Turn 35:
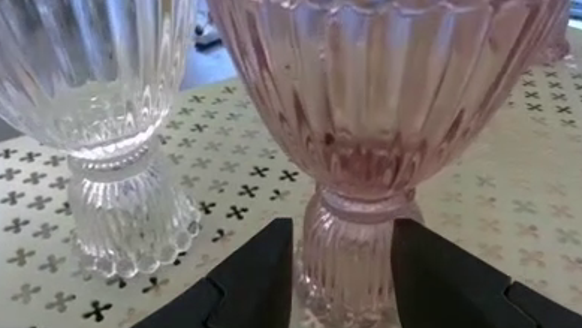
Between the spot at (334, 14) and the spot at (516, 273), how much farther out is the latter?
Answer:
by 6.3cm
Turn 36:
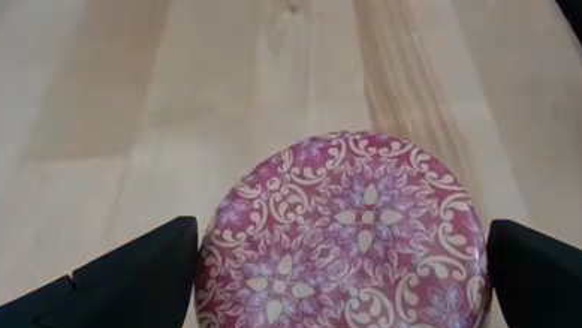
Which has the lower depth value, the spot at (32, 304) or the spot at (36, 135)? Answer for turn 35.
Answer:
The spot at (36, 135), by the look of it.
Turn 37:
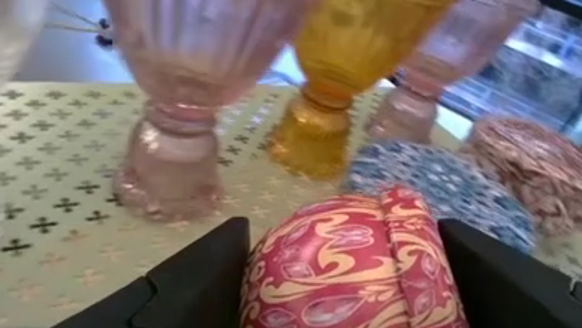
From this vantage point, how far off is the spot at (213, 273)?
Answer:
Close to 7.7cm.
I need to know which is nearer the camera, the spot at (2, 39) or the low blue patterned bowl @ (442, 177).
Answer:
That's the spot at (2, 39).
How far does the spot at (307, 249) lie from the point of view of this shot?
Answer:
8.5cm, roughly.
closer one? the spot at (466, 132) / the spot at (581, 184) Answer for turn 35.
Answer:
The closer one is the spot at (466, 132).
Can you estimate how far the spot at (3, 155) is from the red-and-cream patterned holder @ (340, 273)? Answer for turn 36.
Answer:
roughly 17.0cm
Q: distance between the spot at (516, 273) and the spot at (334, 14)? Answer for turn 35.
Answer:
They're about 9.9cm apart.
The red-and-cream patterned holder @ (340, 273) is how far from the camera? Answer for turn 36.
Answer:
It's roughly 9.6cm from the lens.
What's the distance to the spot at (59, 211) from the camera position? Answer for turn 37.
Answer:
I'd estimate 15.3cm.
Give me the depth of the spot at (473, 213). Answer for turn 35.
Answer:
I'd say 15.4cm.
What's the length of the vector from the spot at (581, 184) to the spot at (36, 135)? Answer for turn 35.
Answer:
Around 16.5cm.
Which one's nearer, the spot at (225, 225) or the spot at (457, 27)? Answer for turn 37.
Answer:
The spot at (225, 225) sits closer.
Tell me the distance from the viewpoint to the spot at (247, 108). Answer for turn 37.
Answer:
25.0cm from the camera.
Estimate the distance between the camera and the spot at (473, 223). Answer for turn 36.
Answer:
Roughly 9.6cm.
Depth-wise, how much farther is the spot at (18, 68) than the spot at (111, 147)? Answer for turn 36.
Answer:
3.8cm more distance.
